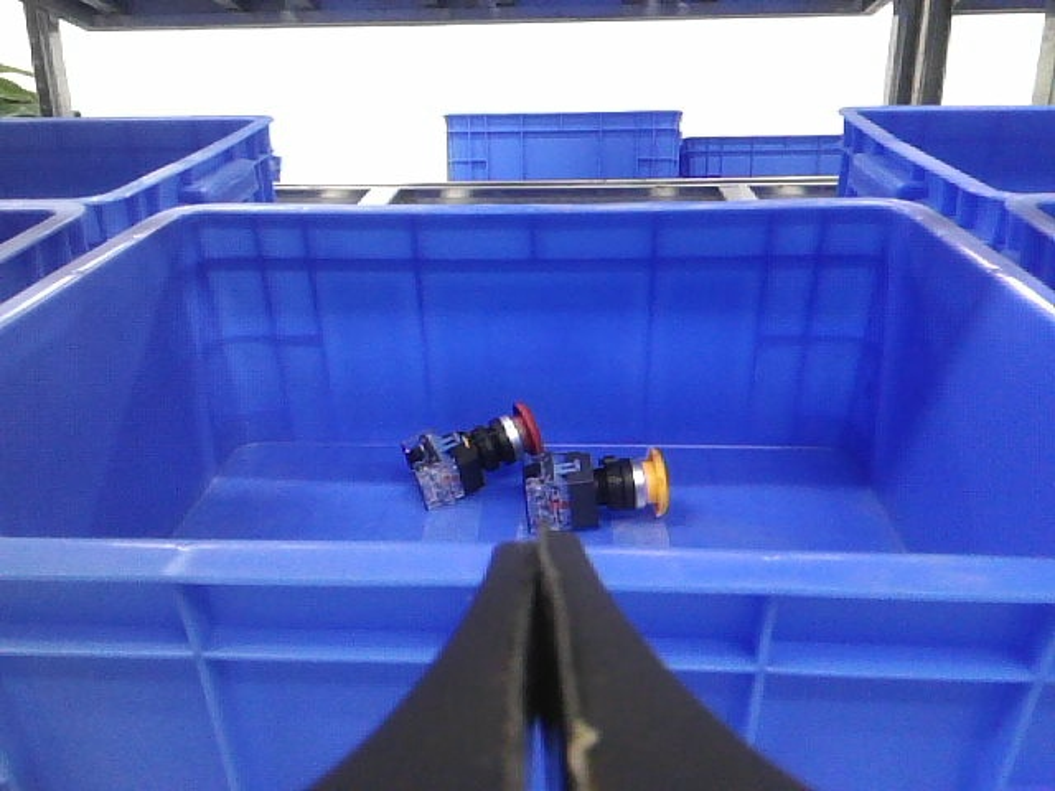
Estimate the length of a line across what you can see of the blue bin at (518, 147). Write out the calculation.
Real span ≈ 41.6 cm
Edge pixels: (449, 148), (678, 144)
Apparent span = √((678 - 449)² + (148 - 144)²) = 229 px
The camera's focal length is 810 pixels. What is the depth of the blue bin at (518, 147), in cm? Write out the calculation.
Distance = focal length × real span / apparent span = 810 × 41.6 / 229 = 147.1 cm
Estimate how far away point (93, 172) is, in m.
0.806
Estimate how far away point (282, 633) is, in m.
0.202
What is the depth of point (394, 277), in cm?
48.6
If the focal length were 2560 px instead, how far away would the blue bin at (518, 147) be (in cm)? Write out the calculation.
Distance = focal length × real span / apparent span = 2560 × 41.6 / 229 = 465.0 cm
